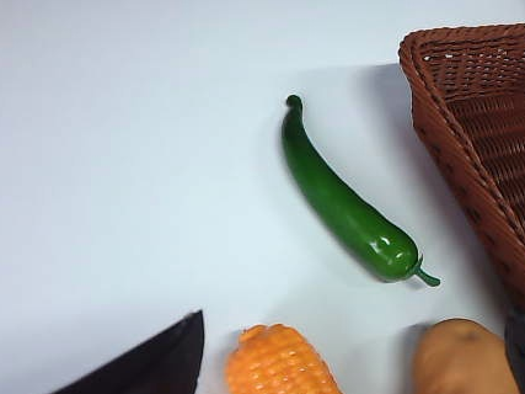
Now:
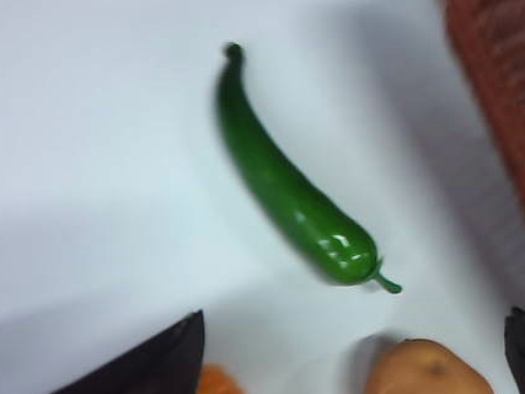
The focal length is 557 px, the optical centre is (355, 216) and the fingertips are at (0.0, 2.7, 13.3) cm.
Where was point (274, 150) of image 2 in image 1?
[329, 172]
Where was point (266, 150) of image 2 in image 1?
[322, 172]
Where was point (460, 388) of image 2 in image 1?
[490, 348]
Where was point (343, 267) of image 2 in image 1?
[390, 264]
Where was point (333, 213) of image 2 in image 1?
[379, 220]
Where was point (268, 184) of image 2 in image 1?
[324, 196]
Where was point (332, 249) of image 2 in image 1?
[380, 249]
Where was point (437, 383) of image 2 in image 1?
[470, 346]
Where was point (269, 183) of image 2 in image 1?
[325, 196]
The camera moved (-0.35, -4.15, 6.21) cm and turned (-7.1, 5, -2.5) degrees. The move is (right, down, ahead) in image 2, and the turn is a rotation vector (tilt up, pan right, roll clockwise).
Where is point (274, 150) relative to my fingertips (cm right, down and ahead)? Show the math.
Same point in image 1: (329, 172)
Lens distortion: small
Without the rotation = (329, 172) rotated by (7.1, -5, 2.5) degrees = (283, 99)
Parallax in y = 99 − 150 = -51 px
Pixels from centre = 99 − 216 = -117 px
Depth = (focal length × move down − pixels from centre × move ahead) ÷ parallax = (557 × (-4.15) − (-117) × 6.21) ÷ (-51) = (-2311.55 − (-726.57)) ÷ (-51) = -1584.98 ÷ (-51) = 31.1 cm
Right of the camera = (x − centre x) × depth ÷ focal length = (274 − 355) × 31.1 ÷ 557 = -4.5 cm
Down from the camera = (y − centre y) × depth ÷ focal length = (150 − 216) × 31.1 ÷ 557 = -3.7 cm
From the fingertips = (right, down, depth) − fingertips = (-4.5, -3.7, 31.1) − (0.0, 2.7, 13.3) = (-4.5, -6.4, 17.8) cm
Would the fingertips close on that exact spot? no
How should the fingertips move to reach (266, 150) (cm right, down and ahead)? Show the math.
Same point in image 1: (322, 172)
Lens distortion: small
Without the rotation = (322, 172) rotated by (7.1, -5, 2.5) degrees = (275, 98)
Parallax in y = 98 − 150 = -52 px
Pixels from centre = 98 − 216 = -118 px
Depth = (focal length × move down − pixels from centre × move ahead) ÷ parallax = (557 × (-4.15) − (-118) × 6.21) ÷ (-52) = (-2311.55 − (-732.78)) ÷ (-52) = -1578.77 ÷ (-52) = 30.4 cm
Right of the camera = (x − centre x) × depth ÷ focal length = (266 − 355) × 30.4 ÷ 557 = -4.9 cm
Down from the camera = (y − centre y) × depth ÷ focal length = (150 − 216) × 30.4 ÷ 557 = -3.6 cm
From the fingertips = (right, down, depth) − fingertips = (-4.9, -3.6, 30.4) − (0.0, 2.7, 13.3) = (-4.9, -6.3, 17.1) cm
Would the fingertips close on that exact spot? no
